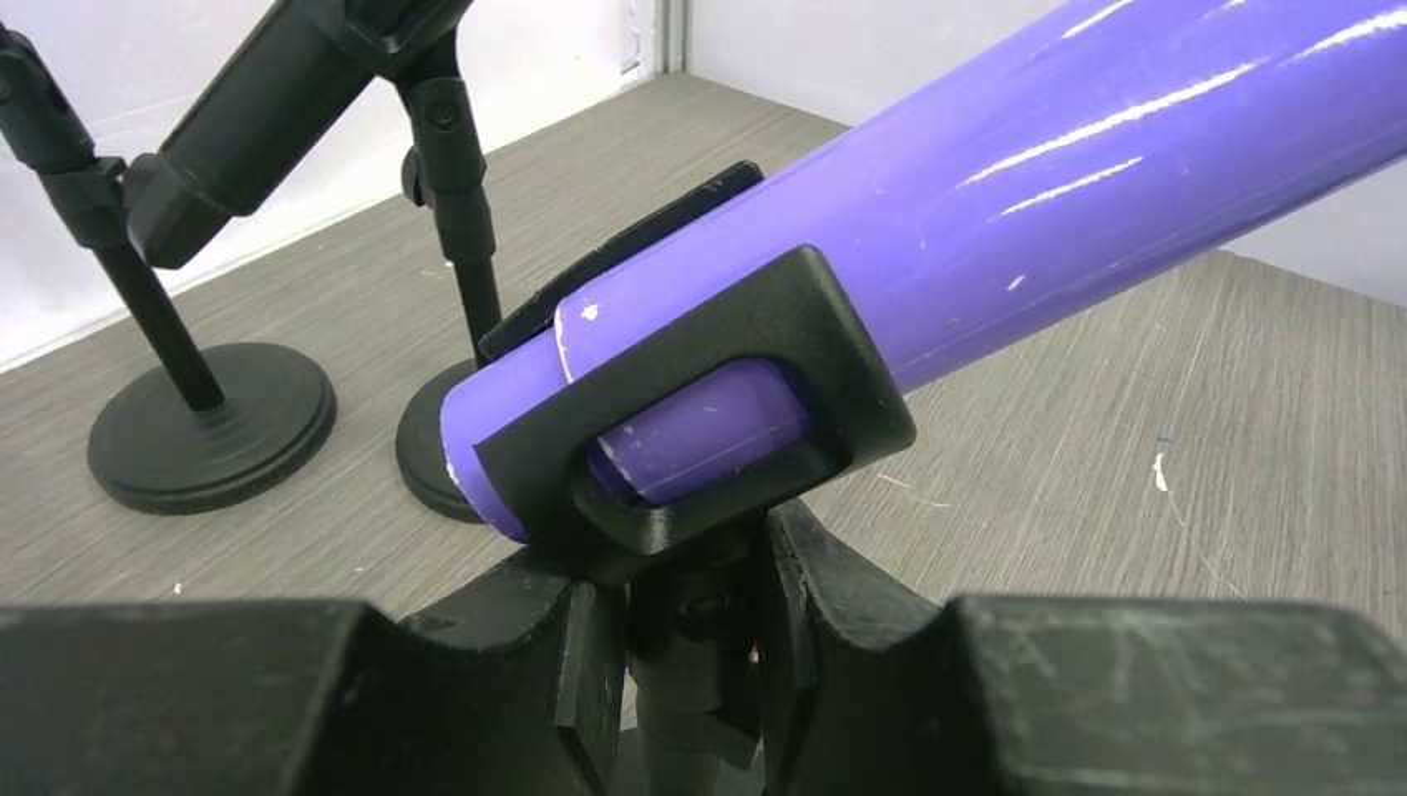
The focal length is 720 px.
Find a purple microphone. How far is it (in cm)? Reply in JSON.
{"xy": [1150, 123], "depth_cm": 7.2}
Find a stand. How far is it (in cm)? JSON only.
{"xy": [218, 423], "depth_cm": 35.4}
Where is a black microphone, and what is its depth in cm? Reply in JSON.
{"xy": [319, 45], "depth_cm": 21.5}
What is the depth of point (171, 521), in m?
0.33
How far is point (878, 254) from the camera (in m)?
0.08
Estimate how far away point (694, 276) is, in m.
0.08
